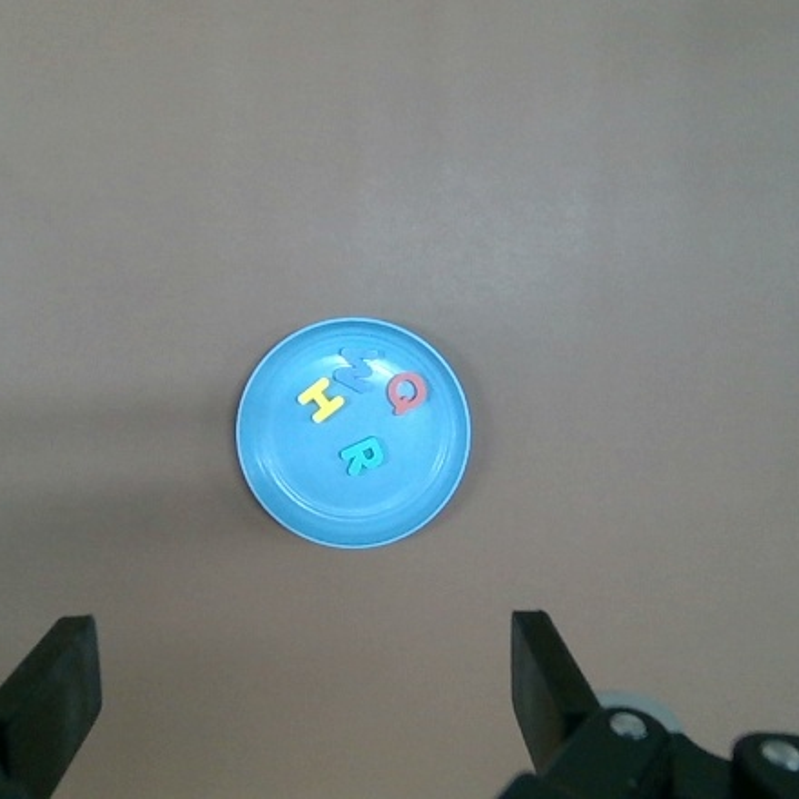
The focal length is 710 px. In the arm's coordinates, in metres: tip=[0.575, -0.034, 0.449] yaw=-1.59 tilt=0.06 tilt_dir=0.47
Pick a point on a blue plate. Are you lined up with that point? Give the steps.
Blue plate: pixel (355, 416)
Spot straight below the gripper: (349, 401)
Offset right in the picture ≈ 0.005 m
Offset up in the picture ≈ -0.013 m
Picture right, in the arm's axes = (cos(yaw), sin(yaw)) = (cos(-1.59), sin(-1.59)) = (-0.019, -1.000)
Picture up, in the arm's axes = (-sin(yaw), cos(yaw)) = (1.000, -0.019)
Move = offset right × picture right + offset up × picture up = 0.005 × (-0.019, -1.000) + (-0.013) × (1.000, -0.019) = (-0.013, -0.005) m
Goal = tip + move = (0.575, -0.034) + (-0.013, -0.005) = (0.562, -0.039) m
Distance to move = √((-0.013)² + (-0.005)²) = 0.014 m
Lined up (within 0.02 m)? 0.014 < 0.02, so yes
